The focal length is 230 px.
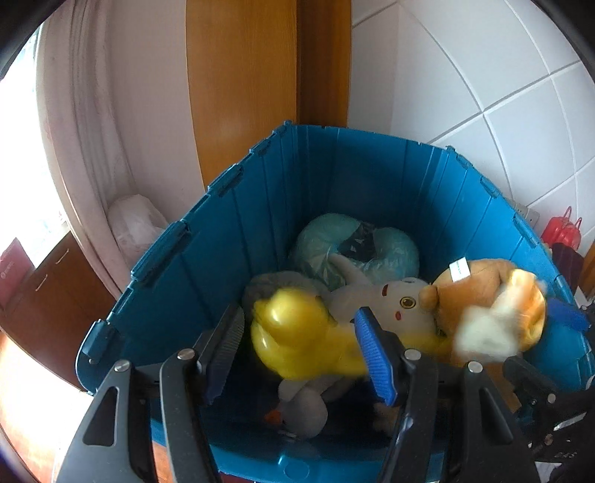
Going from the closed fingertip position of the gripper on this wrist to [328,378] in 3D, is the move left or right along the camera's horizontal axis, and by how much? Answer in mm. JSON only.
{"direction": "right", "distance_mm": 30}

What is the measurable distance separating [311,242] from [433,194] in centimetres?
32.7

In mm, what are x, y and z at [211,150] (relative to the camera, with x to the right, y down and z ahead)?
(-242, -285, 571)

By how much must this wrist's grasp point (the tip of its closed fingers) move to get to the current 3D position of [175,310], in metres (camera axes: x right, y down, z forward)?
(-0.092, 0.010, 0.022)

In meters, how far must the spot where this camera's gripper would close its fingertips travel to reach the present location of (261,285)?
0.141

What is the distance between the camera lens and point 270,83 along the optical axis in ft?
1.389

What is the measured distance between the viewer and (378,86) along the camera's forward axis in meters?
0.484

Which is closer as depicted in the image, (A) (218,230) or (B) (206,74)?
(A) (218,230)

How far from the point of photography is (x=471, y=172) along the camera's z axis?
316 millimetres

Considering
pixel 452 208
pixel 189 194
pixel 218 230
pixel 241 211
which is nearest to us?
pixel 218 230

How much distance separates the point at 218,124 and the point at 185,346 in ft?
1.829

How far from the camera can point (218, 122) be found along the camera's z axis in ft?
1.682

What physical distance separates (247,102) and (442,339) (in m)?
0.600

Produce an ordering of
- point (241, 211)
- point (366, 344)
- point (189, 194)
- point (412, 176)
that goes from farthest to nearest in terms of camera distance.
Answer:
point (189, 194)
point (412, 176)
point (241, 211)
point (366, 344)

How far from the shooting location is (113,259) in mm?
771

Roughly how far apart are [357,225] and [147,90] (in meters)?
0.944

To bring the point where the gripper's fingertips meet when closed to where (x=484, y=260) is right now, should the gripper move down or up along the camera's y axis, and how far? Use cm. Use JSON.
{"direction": "up", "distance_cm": 2.5}

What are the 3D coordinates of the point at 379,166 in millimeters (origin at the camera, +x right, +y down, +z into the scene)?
(196, -202, 497)

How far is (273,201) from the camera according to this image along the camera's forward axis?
36.8cm

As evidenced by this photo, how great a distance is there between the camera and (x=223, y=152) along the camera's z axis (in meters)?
0.570

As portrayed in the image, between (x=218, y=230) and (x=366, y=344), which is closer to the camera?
(x=366, y=344)

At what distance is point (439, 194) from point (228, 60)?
0.599 m

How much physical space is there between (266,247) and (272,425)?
0.829 feet

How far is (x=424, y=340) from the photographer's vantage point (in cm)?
21.0

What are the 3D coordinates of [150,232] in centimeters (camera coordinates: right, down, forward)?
(-59.2, -7.5, 78.4)

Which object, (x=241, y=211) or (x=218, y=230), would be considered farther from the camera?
(x=241, y=211)

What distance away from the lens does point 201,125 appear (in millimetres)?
524
